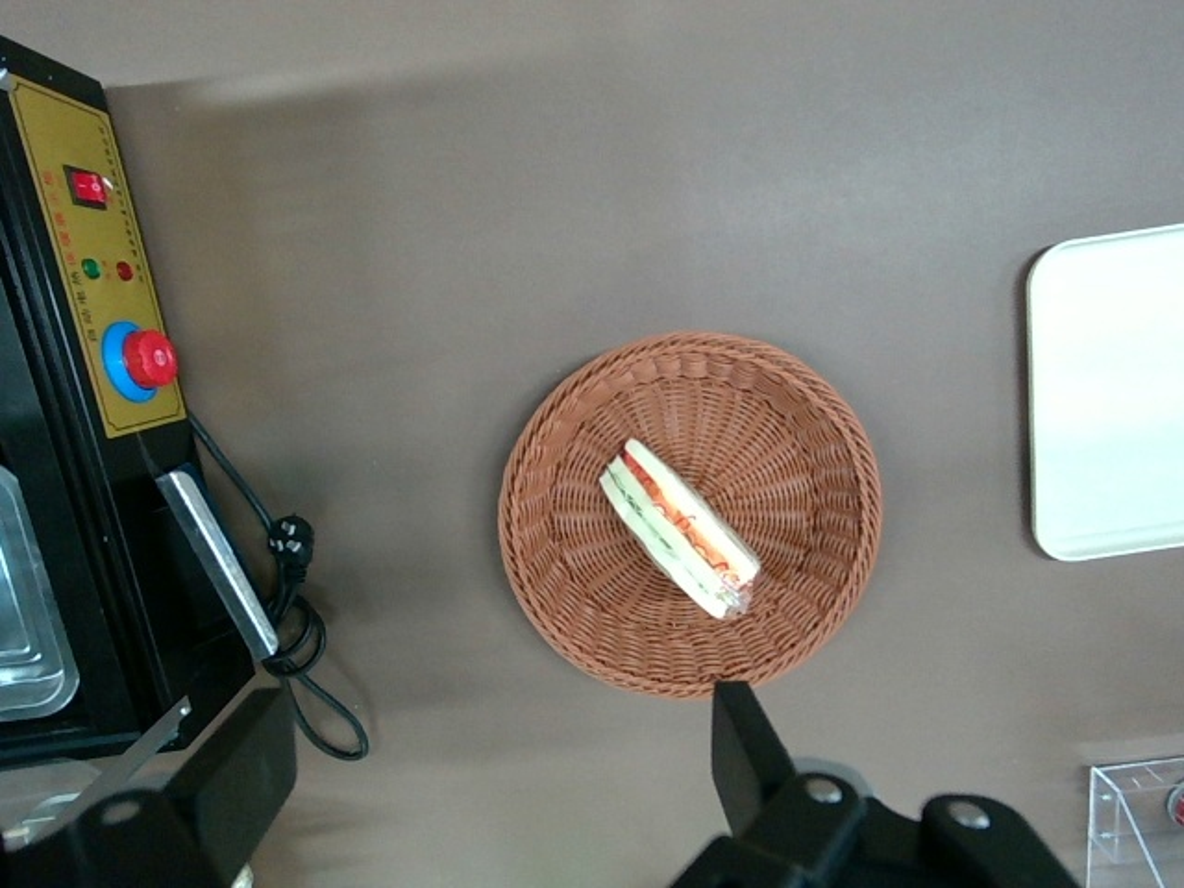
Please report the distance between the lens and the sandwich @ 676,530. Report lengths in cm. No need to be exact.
roughly 51 cm
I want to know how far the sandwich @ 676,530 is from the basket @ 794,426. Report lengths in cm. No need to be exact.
roughly 14 cm
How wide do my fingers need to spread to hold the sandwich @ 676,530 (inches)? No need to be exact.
roughly 2 in
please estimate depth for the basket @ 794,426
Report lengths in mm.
roughly 576 mm
